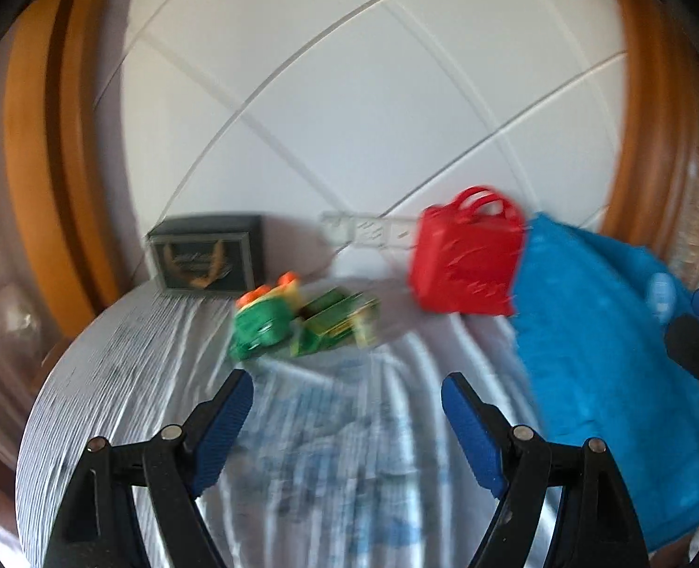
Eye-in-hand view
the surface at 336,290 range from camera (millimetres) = 657
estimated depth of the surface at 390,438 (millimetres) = 404
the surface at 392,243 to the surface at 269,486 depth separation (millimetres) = 416
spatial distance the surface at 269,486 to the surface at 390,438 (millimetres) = 201
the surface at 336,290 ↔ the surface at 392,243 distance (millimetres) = 200
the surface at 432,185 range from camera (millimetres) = 654
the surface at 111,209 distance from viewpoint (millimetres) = 632
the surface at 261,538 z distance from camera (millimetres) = 247
